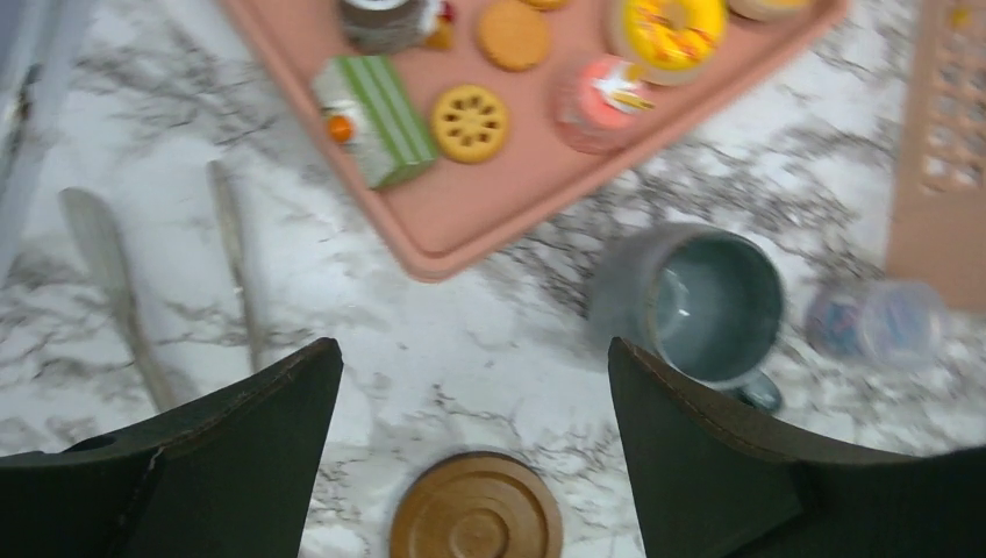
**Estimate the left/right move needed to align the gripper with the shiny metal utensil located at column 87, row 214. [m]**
0.223 m to the left

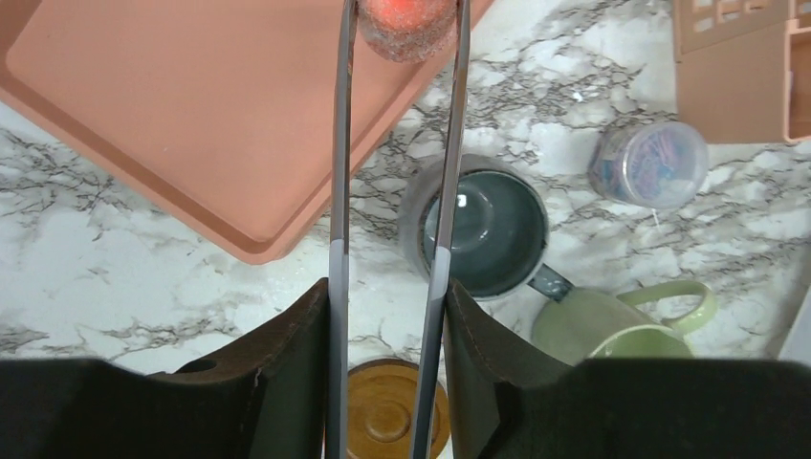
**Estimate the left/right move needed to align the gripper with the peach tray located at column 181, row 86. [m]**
0.146 m to the left

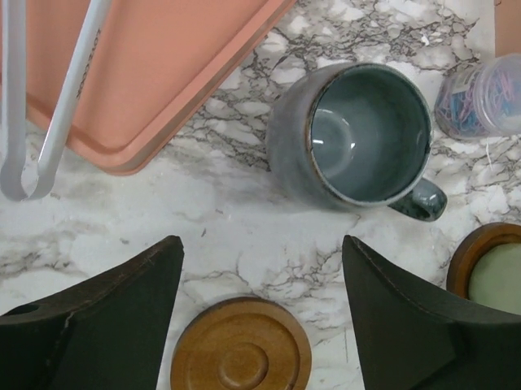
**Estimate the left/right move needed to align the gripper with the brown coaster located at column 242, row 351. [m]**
0.020 m to the left

